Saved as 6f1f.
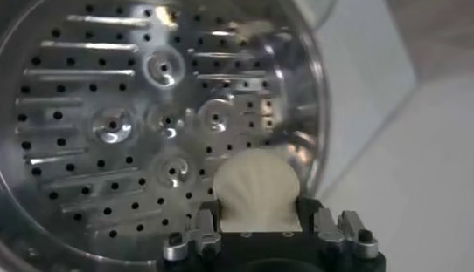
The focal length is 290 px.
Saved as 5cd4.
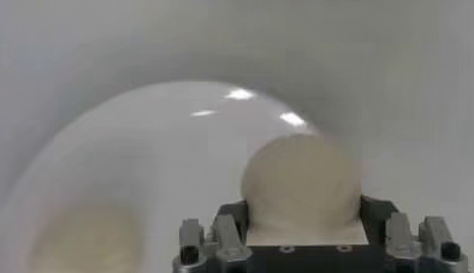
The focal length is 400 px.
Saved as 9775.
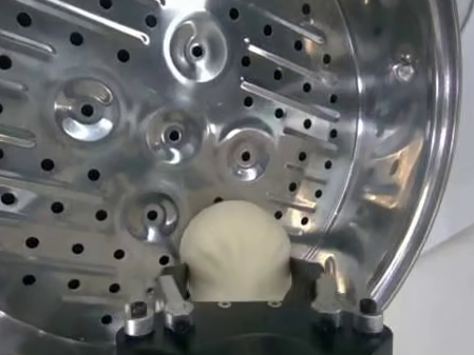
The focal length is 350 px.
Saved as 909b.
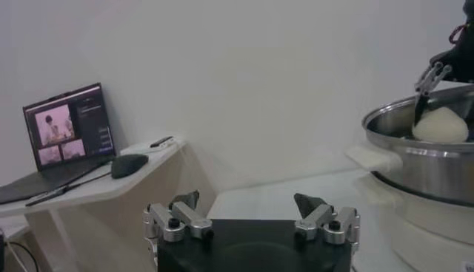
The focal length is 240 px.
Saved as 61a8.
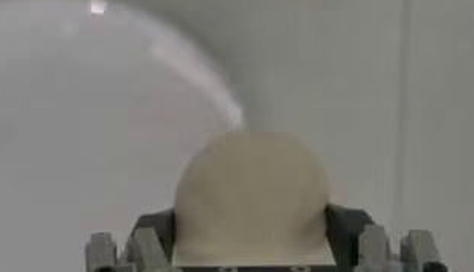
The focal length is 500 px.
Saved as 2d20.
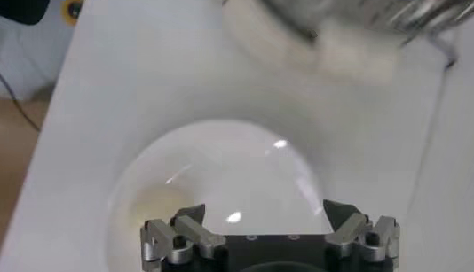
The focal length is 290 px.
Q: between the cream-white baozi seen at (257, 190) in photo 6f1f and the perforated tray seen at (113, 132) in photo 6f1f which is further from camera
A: the perforated tray
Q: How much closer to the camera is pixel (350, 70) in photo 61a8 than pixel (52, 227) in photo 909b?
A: 39.1 cm
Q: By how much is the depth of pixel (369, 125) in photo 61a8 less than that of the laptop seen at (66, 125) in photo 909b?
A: 32.7 cm
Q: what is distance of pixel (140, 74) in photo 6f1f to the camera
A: 28.2 cm
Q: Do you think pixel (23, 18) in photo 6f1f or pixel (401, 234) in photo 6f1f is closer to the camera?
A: pixel (23, 18) in photo 6f1f
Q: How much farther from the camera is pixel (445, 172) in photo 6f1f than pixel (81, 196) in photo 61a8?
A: 7.5 cm
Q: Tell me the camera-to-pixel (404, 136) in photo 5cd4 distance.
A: 41.5 cm
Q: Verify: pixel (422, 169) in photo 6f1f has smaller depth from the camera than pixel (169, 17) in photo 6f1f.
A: nope
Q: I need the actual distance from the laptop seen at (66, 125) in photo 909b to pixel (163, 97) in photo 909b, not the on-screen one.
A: 37.2 cm
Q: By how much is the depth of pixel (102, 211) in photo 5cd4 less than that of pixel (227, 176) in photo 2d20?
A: 7.1 cm
